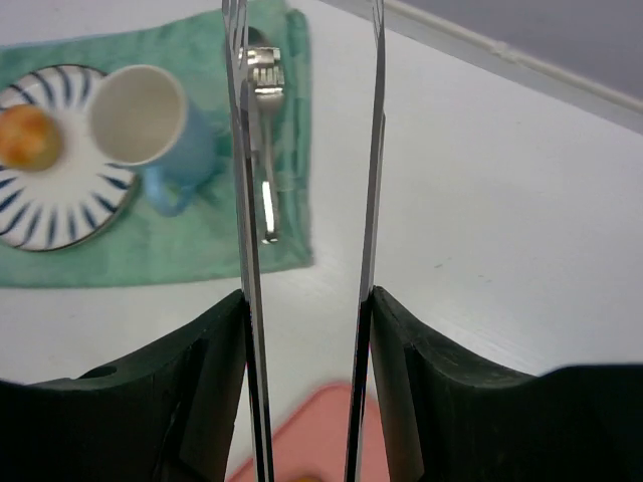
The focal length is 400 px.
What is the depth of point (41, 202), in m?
0.407
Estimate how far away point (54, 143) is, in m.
0.399
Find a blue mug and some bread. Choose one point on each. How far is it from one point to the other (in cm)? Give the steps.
Blue mug: at (146, 125), depth ≈ 32.7 cm
Bread: at (30, 136), depth ≈ 37.9 cm
Gap in the image plane ≈ 13.6 cm
Depth gap = 37.9 − 32.7 = 5.2 cm
Distance = √(gap in the image plane² + depth gap²) = √(13.6² + 5.2²) = 14.6 cm
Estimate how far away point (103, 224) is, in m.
0.392
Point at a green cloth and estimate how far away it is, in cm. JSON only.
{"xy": [146, 248], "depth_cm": 39.0}
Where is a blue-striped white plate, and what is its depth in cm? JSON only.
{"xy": [52, 208], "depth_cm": 40.4}
